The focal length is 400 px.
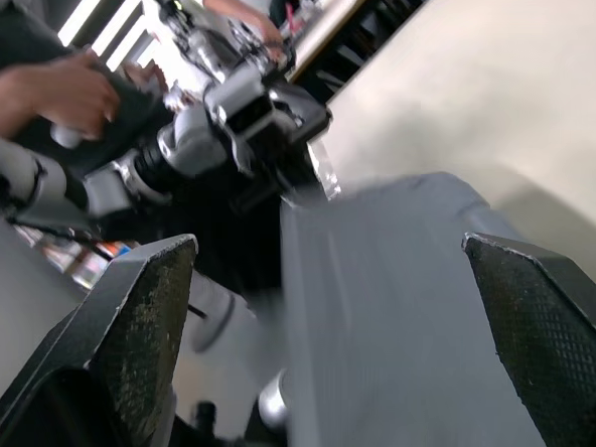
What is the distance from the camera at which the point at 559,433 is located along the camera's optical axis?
0.221ft

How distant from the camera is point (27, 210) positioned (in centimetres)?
36.5

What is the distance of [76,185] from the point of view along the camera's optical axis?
0.405 metres

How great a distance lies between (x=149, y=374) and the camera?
2.77 inches

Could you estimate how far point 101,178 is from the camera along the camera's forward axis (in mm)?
427

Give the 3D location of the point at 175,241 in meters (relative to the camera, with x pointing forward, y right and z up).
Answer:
(0.092, -0.029, -0.004)

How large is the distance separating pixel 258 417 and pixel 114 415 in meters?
0.413

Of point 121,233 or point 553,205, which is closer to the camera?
point 553,205

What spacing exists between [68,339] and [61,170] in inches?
16.02

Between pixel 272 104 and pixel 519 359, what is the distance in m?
0.273

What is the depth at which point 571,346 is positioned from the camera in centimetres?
6.5

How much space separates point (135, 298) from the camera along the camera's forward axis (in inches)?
2.61

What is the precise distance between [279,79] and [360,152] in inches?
7.19

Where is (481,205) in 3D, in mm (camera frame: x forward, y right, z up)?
(235, 109, 11)

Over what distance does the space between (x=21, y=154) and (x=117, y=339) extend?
0.397 m

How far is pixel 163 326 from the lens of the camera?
0.251ft

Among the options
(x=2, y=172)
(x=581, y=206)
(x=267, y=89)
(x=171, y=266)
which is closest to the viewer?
(x=171, y=266)

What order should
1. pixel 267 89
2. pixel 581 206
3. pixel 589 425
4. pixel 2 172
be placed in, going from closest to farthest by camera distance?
pixel 589 425
pixel 581 206
pixel 267 89
pixel 2 172

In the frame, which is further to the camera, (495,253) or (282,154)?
(282,154)

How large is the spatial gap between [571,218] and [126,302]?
0.709 feet

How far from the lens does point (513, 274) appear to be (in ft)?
0.262

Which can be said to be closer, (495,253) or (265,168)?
(495,253)

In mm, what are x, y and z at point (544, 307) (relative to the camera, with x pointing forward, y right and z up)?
(71, 45, -15)
